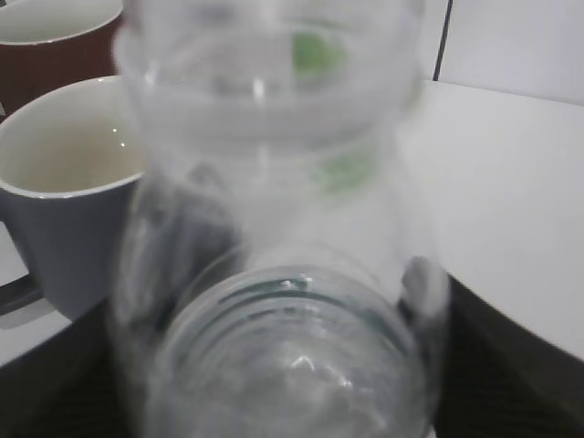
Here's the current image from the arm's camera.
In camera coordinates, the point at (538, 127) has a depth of 26 centimeters.
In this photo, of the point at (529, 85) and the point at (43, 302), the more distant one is the point at (529, 85).
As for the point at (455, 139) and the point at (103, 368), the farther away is the point at (455, 139).
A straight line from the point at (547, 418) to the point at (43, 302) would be 20 centimeters long.
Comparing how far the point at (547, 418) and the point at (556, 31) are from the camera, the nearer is the point at (547, 418).
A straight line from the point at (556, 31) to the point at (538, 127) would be 8 centimeters long.
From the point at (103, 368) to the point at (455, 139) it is 23 centimeters.
